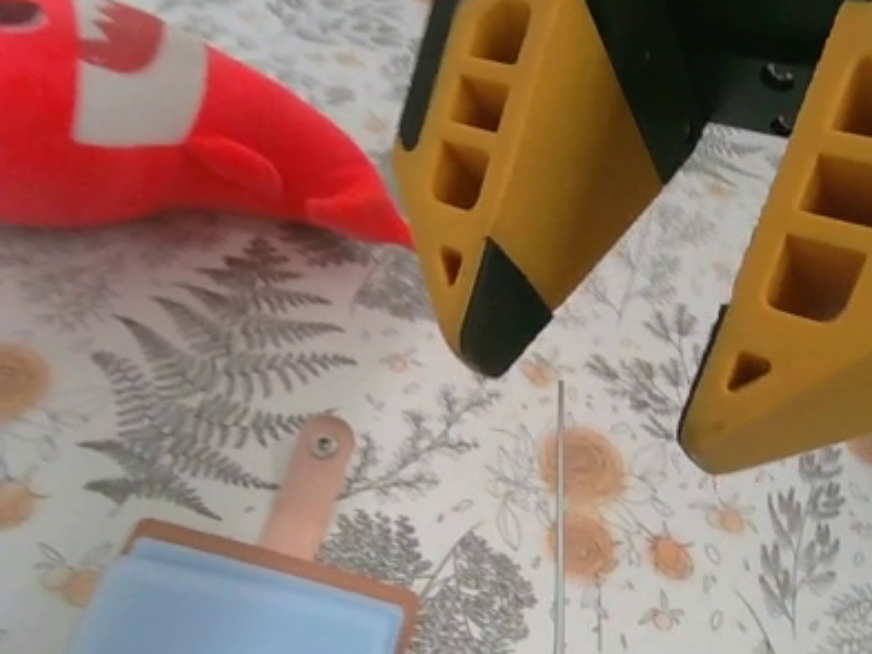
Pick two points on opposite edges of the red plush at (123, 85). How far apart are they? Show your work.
Actual size ≈ 8.9 cm
Edge pixels: (117, 221), (127, 6)
Size in pixels = √((127 − 117)² + (221 − 6)²) = 215 px
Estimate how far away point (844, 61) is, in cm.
11.1
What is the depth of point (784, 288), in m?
0.119
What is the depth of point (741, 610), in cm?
35.8
